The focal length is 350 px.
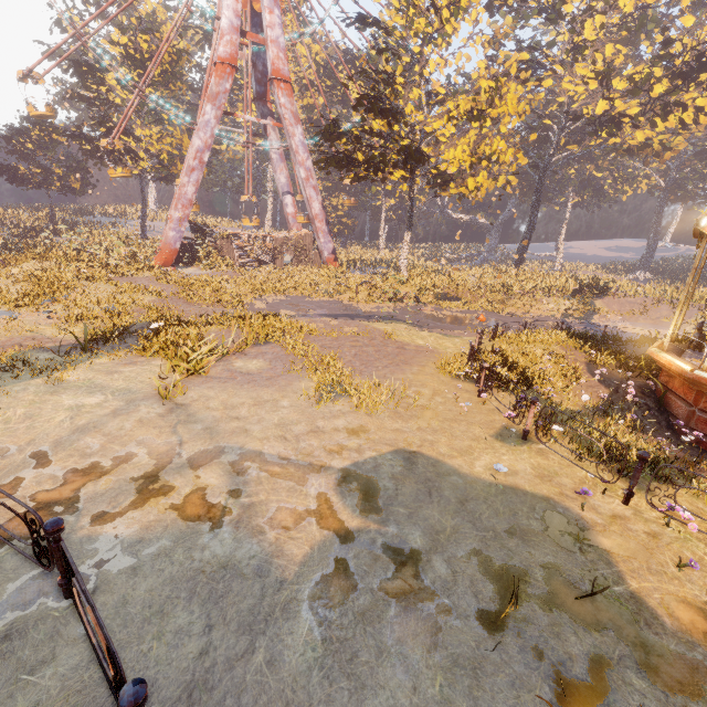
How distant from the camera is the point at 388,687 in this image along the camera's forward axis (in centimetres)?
321

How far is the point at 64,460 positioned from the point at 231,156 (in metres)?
77.4

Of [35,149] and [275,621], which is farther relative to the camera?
[35,149]

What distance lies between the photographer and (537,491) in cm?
595

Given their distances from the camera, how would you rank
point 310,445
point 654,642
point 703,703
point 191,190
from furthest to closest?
point 191,190 > point 310,445 > point 654,642 > point 703,703

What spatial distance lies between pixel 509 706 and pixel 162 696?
119 inches

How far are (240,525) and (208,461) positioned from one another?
167 centimetres

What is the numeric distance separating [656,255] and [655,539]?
315 ft

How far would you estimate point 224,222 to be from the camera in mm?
72750

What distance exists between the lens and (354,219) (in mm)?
55594

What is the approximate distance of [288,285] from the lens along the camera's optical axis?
1032 inches

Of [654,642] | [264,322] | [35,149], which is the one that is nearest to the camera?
[654,642]

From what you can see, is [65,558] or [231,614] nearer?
[65,558]

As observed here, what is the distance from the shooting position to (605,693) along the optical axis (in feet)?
10.8

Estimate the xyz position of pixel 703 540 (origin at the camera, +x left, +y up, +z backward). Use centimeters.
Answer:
(-508, -272, -514)

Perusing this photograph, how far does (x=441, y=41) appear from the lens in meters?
20.5

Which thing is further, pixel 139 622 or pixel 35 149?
pixel 35 149

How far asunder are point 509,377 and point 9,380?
12.5m

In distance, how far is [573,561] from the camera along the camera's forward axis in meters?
4.68

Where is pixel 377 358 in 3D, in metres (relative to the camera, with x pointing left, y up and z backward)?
(-0.79, -0.16, -11.73)

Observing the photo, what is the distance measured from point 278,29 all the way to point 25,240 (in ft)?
99.8

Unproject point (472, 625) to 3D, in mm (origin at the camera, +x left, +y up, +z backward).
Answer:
(-1272, -2916, -3785)

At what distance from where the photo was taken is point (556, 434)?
7398 mm
